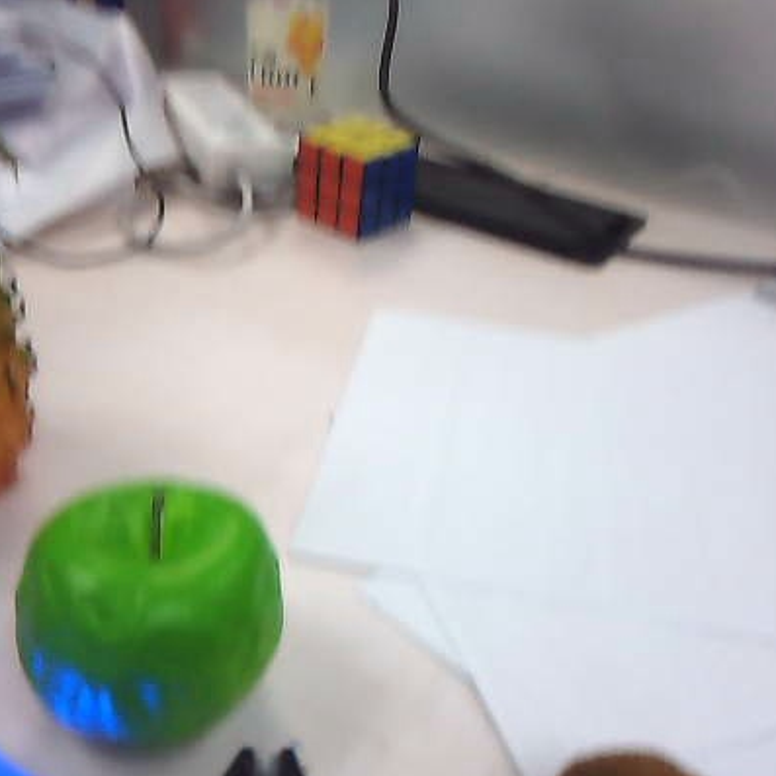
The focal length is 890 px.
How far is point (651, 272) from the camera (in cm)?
57.8
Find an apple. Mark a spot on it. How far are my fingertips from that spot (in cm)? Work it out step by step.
Where the fingertips would meet: pixel (264, 761), depth: about 9.6 cm
Apple: pixel (147, 595), depth: about 24.0 cm
Ahead = object depth - fingertip depth = 24.0 - 9.6 = 14.4 cm
Right of the fingertips: about -4.5 cm
Down from the fingertips: about 1.1 cm
Distance = sqrt(ahead^2 + right^2 + down^2) = sqrt(14.4^2 + (-4.5)^2 + 1.1^2) = 15.1 cm
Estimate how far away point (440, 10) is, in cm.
71.1
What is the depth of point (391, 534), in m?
0.360
